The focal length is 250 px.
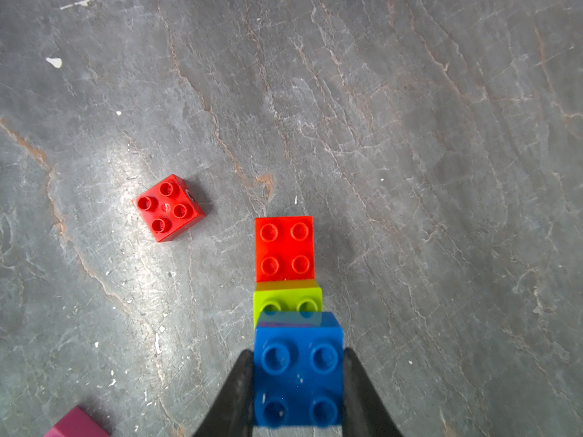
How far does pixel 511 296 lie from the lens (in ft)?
0.654

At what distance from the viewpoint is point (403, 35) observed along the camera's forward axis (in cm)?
20.1

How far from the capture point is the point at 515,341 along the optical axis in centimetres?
19.8

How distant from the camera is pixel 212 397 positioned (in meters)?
0.181

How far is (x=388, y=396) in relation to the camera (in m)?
0.190

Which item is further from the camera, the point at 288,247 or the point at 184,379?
the point at 184,379

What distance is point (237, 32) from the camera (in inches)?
7.53

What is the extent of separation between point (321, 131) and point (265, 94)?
0.051 meters

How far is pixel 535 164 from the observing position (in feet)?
0.672

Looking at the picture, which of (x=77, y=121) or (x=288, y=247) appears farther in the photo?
(x=77, y=121)

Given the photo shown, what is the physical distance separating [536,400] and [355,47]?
0.310 metres

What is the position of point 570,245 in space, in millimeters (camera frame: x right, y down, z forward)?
(241, 22, 205)

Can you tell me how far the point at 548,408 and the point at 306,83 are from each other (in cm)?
31.9

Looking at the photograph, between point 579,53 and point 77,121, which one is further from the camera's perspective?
point 579,53

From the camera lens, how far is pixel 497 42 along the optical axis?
206 mm

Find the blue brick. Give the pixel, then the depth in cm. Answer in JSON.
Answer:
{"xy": [298, 373], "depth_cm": 8.3}

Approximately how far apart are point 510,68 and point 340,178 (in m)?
0.177

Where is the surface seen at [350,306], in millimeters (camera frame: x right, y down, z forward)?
(46, 64, 190)
